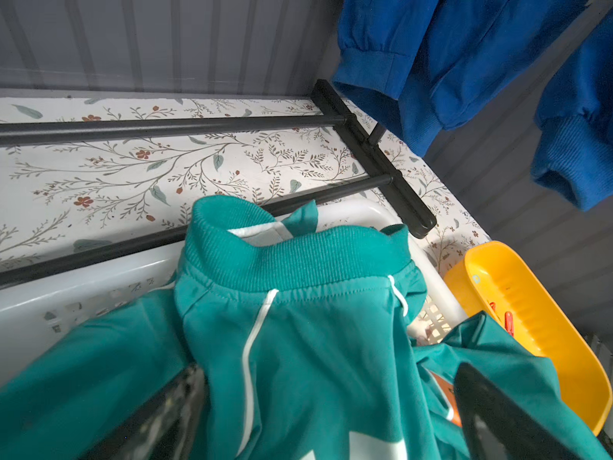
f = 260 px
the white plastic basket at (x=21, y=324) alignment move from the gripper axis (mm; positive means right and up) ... (-169, -20)
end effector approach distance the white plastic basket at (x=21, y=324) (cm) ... 4
